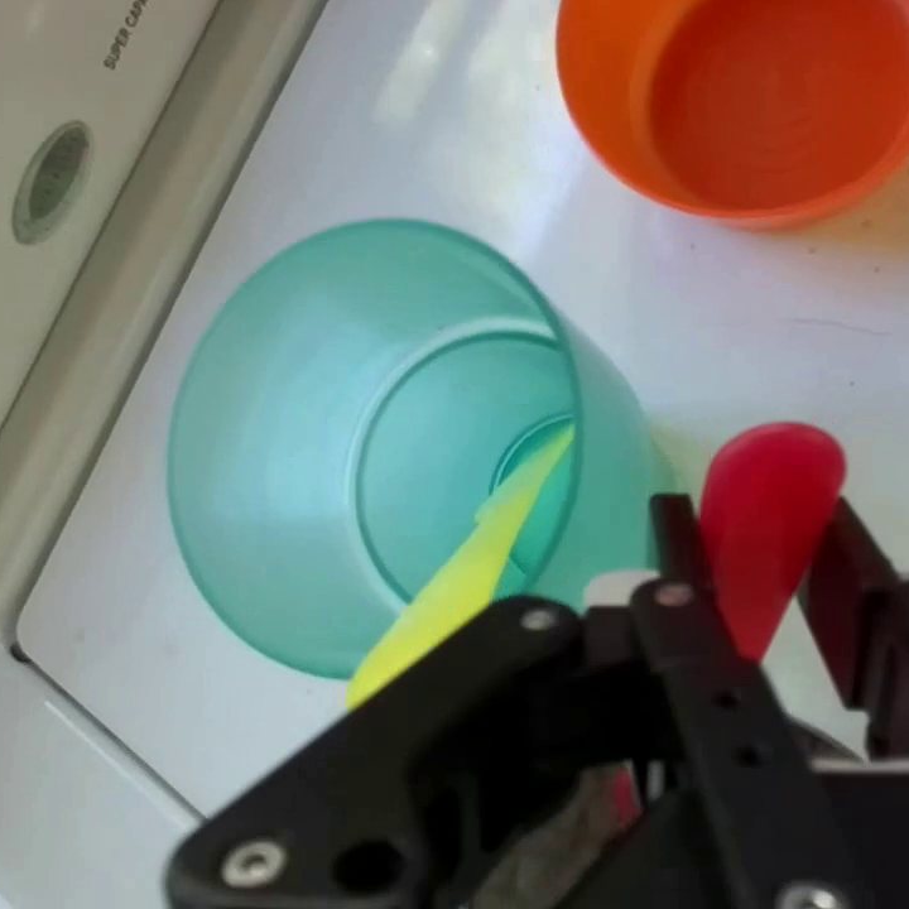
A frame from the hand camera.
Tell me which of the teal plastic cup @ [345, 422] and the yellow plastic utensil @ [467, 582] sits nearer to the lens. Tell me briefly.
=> The closer one is the yellow plastic utensil.
